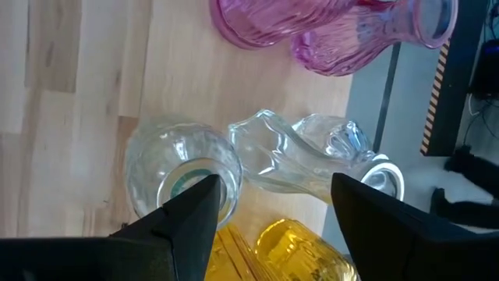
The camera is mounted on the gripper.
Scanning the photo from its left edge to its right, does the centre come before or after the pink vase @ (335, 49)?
Before
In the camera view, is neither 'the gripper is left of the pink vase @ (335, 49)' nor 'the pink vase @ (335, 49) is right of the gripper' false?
Yes
